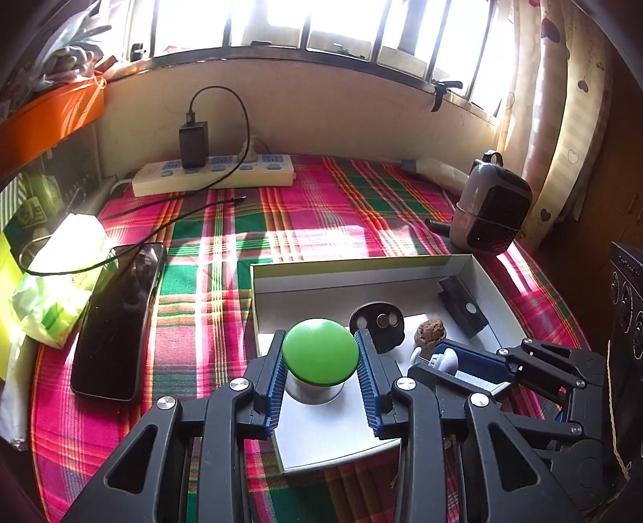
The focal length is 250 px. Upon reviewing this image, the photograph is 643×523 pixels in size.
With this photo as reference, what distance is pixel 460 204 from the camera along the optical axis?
0.285m

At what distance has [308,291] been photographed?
0.719 feet

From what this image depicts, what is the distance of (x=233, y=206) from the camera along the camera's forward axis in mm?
298

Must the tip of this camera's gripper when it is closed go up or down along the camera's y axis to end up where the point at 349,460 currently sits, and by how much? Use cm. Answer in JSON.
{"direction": "down", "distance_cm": 6.2}

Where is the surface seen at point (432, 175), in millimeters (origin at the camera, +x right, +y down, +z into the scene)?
(231, -204, 451)

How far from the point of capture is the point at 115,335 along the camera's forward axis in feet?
0.480

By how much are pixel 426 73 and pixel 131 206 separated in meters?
0.616

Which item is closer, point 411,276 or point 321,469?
point 321,469

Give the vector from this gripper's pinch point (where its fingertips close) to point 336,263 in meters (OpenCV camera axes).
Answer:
(0.012, -0.043, 0.074)

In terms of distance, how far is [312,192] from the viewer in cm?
35.3

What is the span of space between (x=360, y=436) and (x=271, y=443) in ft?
0.194

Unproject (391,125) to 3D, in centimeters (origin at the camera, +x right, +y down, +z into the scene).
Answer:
(14.8, -31.4, 44.4)

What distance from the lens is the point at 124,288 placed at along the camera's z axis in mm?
179

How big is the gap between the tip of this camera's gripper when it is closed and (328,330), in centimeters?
2.4

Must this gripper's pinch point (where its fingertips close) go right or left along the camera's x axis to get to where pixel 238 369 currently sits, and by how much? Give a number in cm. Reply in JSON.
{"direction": "left", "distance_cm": 5.9}

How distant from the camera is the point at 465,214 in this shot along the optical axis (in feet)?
0.917

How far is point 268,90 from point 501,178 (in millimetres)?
394

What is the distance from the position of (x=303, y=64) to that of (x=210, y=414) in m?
0.486

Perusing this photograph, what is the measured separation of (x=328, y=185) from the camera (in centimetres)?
37.7

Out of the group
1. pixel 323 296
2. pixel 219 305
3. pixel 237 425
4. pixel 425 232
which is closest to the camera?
pixel 237 425

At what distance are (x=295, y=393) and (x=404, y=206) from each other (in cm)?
34.5

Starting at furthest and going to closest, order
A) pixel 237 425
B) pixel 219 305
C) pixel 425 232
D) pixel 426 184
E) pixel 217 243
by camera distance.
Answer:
1. pixel 426 184
2. pixel 425 232
3. pixel 217 243
4. pixel 219 305
5. pixel 237 425

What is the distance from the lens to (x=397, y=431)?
65 mm

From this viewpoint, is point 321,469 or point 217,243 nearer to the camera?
point 321,469

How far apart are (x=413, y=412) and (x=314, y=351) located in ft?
0.160

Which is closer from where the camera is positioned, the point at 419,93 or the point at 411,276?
the point at 411,276

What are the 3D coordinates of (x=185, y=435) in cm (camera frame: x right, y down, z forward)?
(-4.5, 5.4, 6.1)
